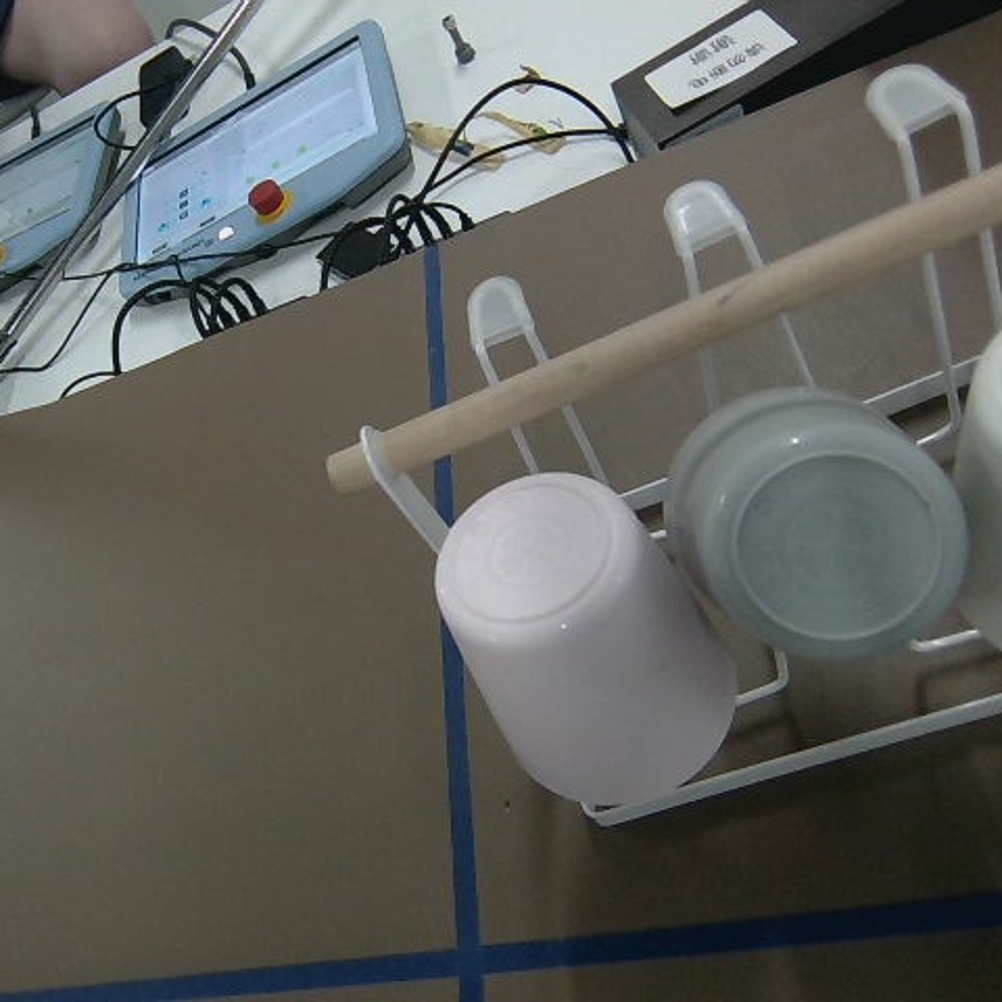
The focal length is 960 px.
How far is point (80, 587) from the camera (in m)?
0.59
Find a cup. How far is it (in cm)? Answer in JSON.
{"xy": [598, 662], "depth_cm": 24.5}
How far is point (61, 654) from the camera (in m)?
0.57
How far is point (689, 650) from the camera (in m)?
0.26
